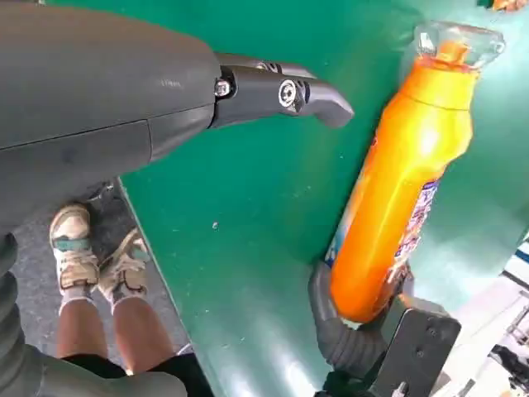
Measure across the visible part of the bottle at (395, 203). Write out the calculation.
Real size ≈ 27.5 cm
Edges: (350, 319), (466, 25)
Size in the image = √((466 − 350)² + (319 − 25)²) = 316 px
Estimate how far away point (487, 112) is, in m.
0.391
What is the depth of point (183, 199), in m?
0.255
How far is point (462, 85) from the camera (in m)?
0.255
